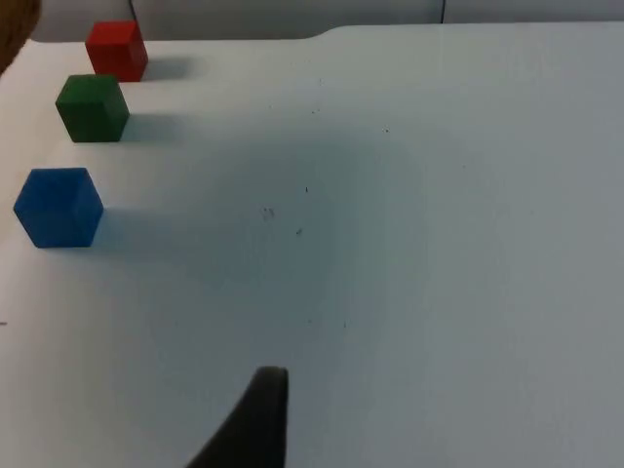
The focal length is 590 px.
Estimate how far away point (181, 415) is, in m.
0.421
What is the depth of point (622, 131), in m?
0.601
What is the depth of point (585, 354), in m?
0.438
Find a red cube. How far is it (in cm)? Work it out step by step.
Location: (118, 50)
Opposite edges: (88, 53), (146, 49)
Apparent span = sqrt((146 - 88)^2 + (53 - 49)^2) = 58 px
Actual span ≈ 6.6 cm
Depth = focal length * actual span / apparent span = 590 * 6.6 / 58 = 67.1 cm
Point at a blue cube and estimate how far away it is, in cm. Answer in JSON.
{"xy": [58, 207], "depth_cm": 49.6}
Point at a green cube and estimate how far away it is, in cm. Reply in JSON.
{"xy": [93, 108], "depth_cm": 59.7}
